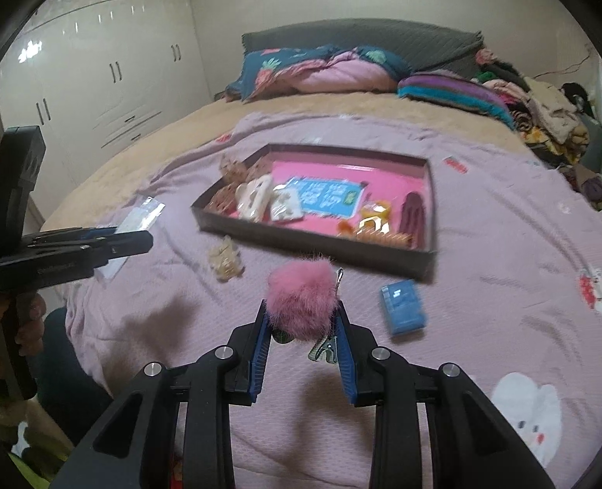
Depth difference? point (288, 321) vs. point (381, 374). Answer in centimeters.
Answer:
3.4
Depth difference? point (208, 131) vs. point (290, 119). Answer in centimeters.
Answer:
16.6
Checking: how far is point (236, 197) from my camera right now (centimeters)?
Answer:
30.3
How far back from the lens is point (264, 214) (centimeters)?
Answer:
31.6
